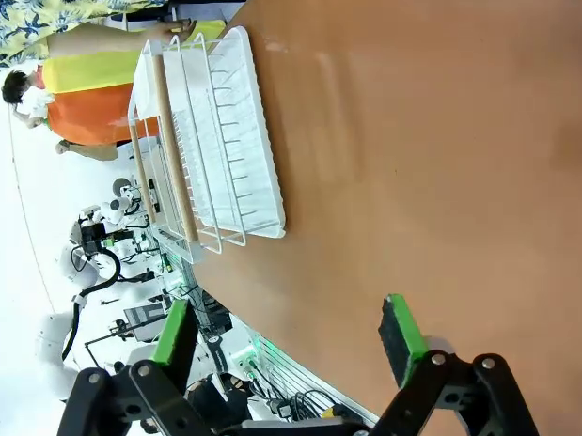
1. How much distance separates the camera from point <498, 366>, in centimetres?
about 8.9 centimetres
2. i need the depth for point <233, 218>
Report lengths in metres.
about 0.680 metres
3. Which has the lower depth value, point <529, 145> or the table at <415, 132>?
point <529, 145>
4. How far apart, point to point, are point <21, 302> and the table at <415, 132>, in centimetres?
about 425.1 centimetres
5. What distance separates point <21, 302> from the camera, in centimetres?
about 290.9 centimetres
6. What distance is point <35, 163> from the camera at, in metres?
about 3.086 metres
